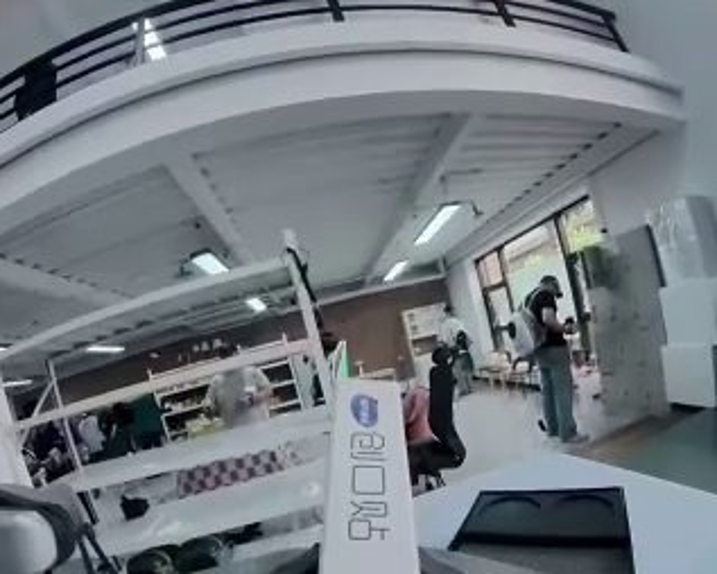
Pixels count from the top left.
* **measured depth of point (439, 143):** 2.83 m
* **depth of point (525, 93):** 2.03 m
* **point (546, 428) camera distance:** 3.10 m
